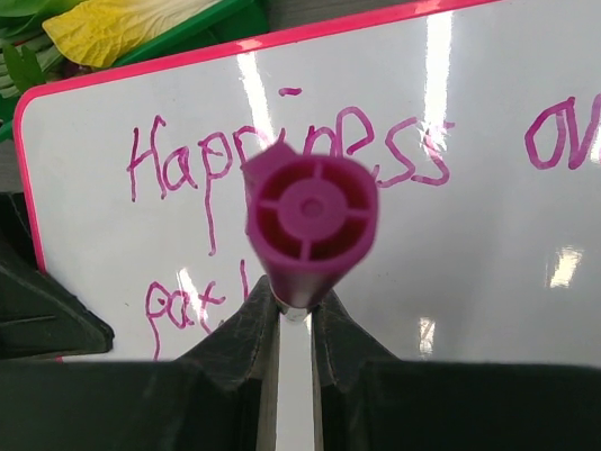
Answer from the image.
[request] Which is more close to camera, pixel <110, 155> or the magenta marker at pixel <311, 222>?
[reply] magenta marker at pixel <311, 222>
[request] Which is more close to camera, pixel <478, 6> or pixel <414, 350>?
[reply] pixel <478, 6>
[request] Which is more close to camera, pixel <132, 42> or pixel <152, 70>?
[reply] pixel <152, 70>
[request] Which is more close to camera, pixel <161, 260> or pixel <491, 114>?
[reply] pixel <491, 114>
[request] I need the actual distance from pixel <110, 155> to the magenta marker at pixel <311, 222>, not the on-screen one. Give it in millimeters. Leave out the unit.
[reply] 214
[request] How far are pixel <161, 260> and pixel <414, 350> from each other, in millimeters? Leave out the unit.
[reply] 136
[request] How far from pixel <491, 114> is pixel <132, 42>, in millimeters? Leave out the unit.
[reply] 411
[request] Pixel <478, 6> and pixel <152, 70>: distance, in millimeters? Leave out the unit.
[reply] 147
